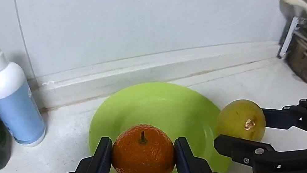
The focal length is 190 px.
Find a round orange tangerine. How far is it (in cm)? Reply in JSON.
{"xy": [143, 156], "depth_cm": 10.0}
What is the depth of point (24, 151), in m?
0.248
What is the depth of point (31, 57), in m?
0.260
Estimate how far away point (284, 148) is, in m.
0.270
